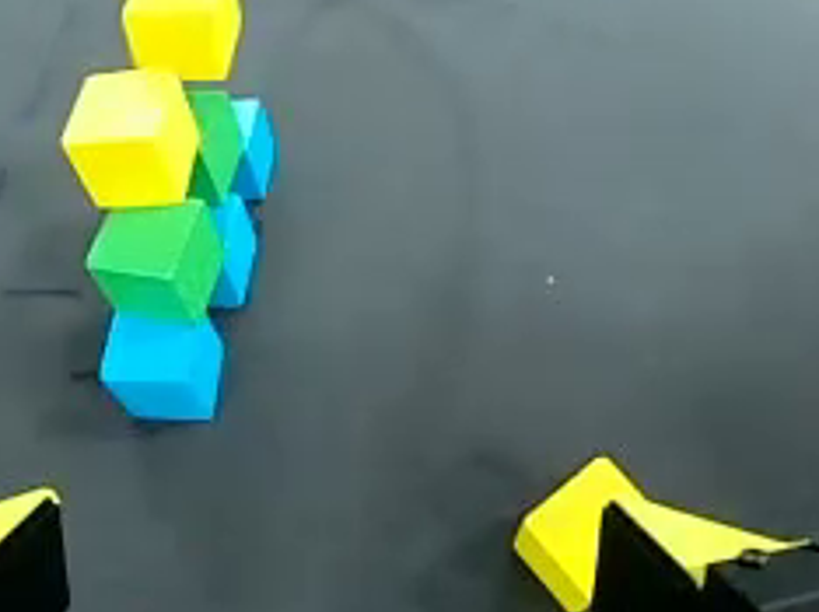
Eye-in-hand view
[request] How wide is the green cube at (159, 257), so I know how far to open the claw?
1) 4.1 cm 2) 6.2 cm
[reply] 1
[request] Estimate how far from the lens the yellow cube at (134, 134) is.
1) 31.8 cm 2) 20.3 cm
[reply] 2
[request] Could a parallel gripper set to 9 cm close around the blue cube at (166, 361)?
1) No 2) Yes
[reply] 2
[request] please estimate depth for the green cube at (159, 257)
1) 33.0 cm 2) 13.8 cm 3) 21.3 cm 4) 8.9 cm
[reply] 3
